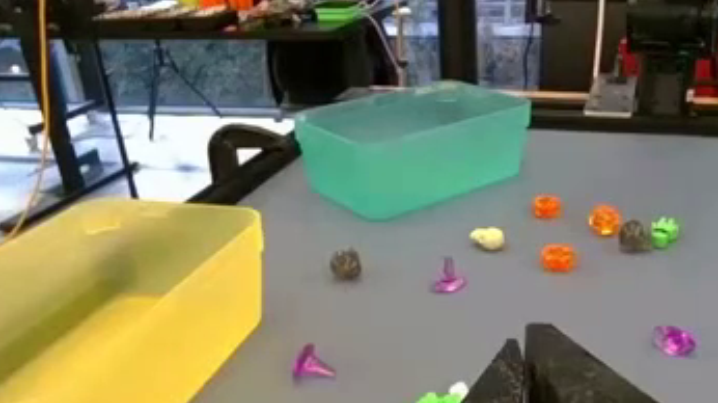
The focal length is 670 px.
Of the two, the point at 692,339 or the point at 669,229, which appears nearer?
the point at 692,339

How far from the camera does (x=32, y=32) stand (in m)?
2.35

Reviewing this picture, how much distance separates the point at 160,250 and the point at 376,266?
0.14m

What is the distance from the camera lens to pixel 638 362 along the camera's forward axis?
345 millimetres

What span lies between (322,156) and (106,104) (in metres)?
3.43

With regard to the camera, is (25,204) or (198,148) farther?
(198,148)

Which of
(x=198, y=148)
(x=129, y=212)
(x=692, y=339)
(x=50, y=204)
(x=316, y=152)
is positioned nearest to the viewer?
(x=692, y=339)

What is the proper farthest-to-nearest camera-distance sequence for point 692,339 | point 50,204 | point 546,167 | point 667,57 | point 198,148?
point 198,148, point 50,204, point 667,57, point 546,167, point 692,339

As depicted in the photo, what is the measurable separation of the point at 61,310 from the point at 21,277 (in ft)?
0.11

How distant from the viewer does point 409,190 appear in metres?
0.54

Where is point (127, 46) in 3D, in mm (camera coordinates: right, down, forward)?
(-1229, -827, 3851)

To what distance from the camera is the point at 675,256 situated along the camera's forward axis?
446 millimetres

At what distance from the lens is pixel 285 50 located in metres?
2.50

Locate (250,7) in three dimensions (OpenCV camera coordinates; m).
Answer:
(-0.359, -0.655, 2.383)

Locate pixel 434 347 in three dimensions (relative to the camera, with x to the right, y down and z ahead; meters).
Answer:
(0.044, 0.083, 0.378)

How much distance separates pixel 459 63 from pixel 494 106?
1686mm

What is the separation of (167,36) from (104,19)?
9.69 inches

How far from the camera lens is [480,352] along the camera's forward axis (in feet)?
1.21

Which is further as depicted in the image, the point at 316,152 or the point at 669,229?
the point at 316,152

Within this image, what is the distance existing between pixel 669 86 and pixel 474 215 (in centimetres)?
29.1

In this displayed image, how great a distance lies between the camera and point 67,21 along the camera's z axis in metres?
2.36

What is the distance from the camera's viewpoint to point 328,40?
218.8 centimetres

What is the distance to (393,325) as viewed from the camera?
40.3cm
